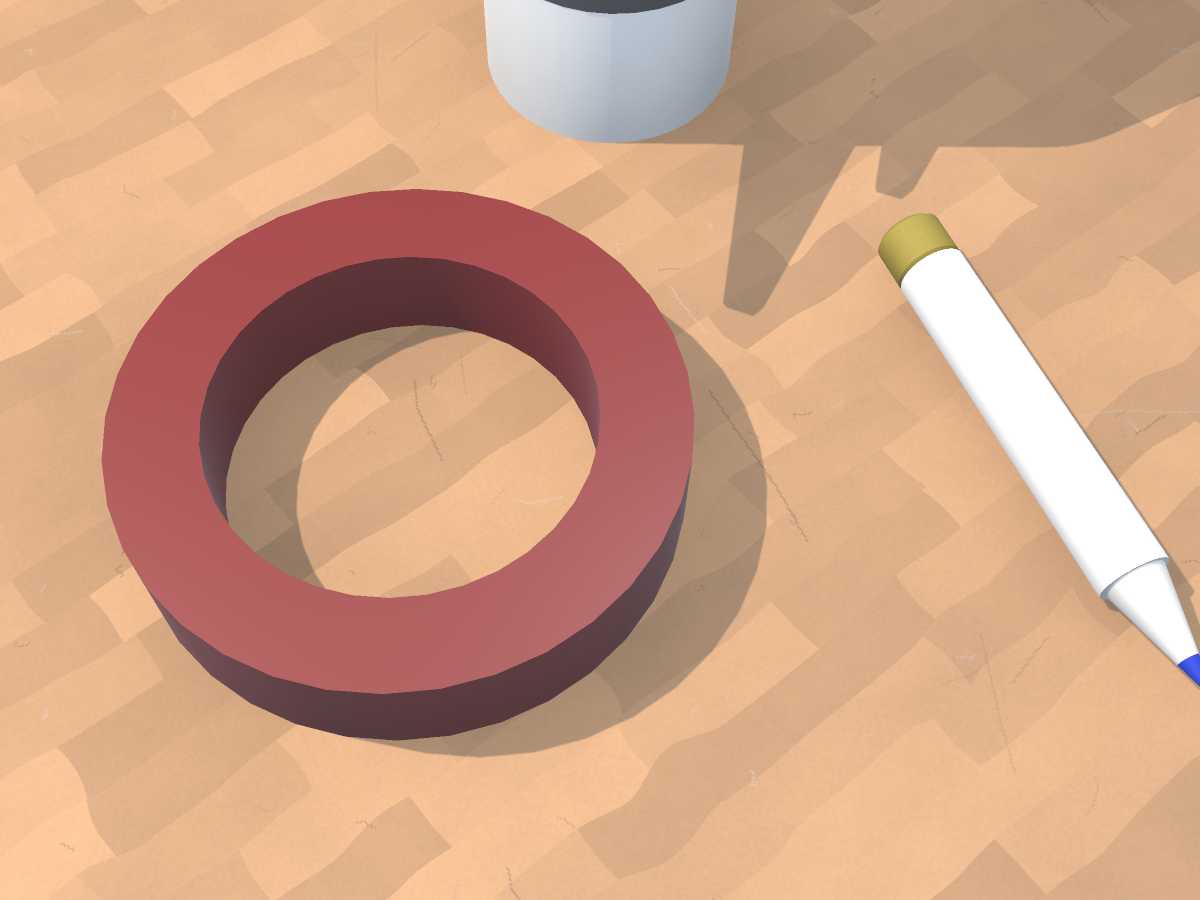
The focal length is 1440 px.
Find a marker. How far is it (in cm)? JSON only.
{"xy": [1039, 434], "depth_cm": 28.6}
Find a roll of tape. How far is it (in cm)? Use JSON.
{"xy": [338, 297], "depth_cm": 29.9}
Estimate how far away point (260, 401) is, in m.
0.303
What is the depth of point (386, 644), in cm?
25.0
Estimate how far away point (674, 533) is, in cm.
27.3
